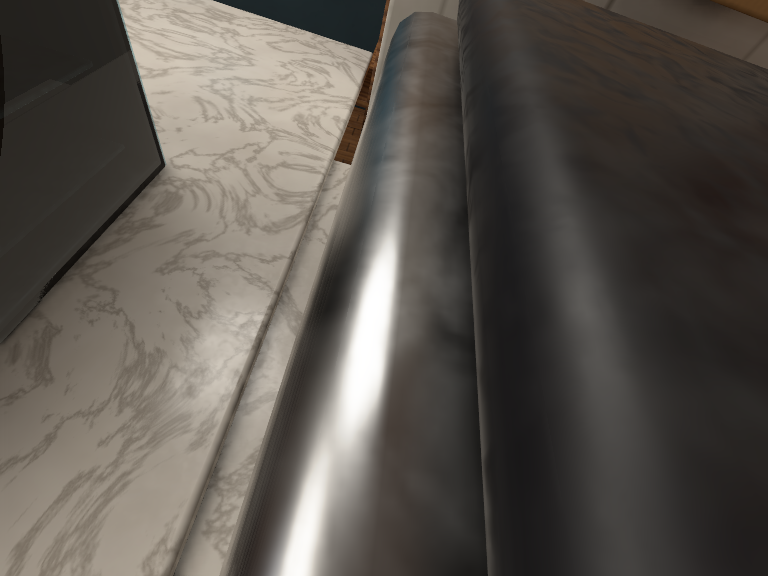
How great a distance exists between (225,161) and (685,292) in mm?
1275

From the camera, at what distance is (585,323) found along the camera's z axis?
79mm

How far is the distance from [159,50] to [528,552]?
1989 mm

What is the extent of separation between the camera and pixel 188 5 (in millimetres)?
1774

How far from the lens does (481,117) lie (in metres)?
0.17

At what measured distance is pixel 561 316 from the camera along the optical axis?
0.273 feet

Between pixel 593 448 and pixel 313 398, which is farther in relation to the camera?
pixel 313 398

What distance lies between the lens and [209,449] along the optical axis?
0.64 metres

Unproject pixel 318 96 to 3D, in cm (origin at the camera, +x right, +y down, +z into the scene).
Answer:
(-29.4, -85.8, 153.5)

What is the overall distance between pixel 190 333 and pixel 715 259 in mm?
857

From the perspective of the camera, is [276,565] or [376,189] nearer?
[276,565]

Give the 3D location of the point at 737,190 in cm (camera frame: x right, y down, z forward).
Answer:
(13.9, -3.8, 13.4)

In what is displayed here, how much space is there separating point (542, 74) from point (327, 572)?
0.21 m

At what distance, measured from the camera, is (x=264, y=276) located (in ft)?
2.96

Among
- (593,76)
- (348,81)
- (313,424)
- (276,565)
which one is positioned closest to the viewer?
(276,565)

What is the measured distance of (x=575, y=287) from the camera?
0.09 m

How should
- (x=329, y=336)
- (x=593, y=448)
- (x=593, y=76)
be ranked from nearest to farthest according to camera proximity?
(x=593, y=448)
(x=329, y=336)
(x=593, y=76)

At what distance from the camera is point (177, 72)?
137.7 centimetres

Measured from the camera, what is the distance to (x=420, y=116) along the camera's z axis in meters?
0.24

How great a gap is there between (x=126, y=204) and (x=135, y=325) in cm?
38.4

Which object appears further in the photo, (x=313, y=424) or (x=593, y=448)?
(x=313, y=424)

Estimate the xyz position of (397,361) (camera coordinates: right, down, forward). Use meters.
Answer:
(0.005, 0.026, 0.122)

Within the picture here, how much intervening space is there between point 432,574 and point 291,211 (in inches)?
42.12
